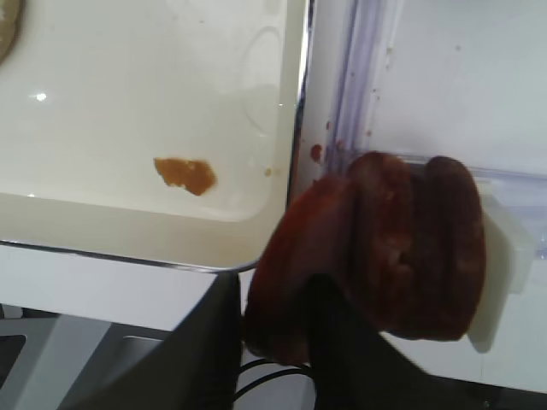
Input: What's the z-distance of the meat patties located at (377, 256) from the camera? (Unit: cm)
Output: around 11.5 centimetres
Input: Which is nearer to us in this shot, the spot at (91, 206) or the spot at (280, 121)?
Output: the spot at (280, 121)
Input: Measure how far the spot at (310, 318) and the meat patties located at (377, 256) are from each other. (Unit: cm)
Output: around 2.5 centimetres
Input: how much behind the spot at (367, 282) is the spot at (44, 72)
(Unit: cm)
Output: around 4.7 centimetres
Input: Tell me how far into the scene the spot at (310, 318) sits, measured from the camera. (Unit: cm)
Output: around 11.0 centimetres
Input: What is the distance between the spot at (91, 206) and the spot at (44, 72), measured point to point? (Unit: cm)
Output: around 5.8 centimetres
